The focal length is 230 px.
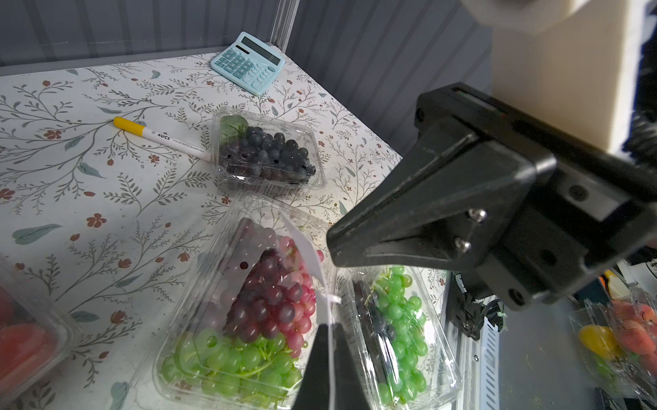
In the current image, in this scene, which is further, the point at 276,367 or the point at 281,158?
the point at 281,158

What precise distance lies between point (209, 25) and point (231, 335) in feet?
2.076

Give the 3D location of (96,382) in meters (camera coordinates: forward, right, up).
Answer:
(0.201, -0.203, -0.147)

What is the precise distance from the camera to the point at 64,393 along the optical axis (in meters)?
0.191

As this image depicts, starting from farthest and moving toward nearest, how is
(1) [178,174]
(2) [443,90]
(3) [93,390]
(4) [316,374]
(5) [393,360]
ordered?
(1) [178,174] > (5) [393,360] > (3) [93,390] > (2) [443,90] > (4) [316,374]

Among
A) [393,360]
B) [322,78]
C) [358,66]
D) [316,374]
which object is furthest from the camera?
[322,78]

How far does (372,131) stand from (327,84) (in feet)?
0.673

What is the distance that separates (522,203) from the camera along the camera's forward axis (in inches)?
3.63

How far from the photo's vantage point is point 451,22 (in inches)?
20.69

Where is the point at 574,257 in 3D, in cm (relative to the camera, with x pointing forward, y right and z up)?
(8.2, 8.8, -1.8)

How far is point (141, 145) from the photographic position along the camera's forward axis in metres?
0.337

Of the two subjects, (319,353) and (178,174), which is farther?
(178,174)

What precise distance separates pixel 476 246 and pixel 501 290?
26 millimetres

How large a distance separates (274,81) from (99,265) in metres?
0.507

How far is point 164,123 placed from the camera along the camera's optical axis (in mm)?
375

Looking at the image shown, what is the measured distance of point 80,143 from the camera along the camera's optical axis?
0.301m

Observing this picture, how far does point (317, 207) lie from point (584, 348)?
0.724 meters

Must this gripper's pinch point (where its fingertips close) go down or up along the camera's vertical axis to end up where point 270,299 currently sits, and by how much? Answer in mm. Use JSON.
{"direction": "down", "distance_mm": 44}

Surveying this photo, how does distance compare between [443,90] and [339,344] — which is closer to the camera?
[339,344]

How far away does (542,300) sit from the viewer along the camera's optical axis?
98 mm

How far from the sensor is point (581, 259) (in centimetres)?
8.0

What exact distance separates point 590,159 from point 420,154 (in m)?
0.055

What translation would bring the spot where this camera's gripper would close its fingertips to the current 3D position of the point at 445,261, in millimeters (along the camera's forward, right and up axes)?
(15, 56, 25)

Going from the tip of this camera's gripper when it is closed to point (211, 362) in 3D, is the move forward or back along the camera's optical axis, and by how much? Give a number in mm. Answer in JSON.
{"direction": "forward", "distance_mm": 107}

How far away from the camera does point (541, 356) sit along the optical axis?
47.8cm

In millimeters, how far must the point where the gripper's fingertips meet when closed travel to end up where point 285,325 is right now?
170

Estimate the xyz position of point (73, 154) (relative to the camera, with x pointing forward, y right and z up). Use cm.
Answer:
(29.0, -32.2, 6.0)
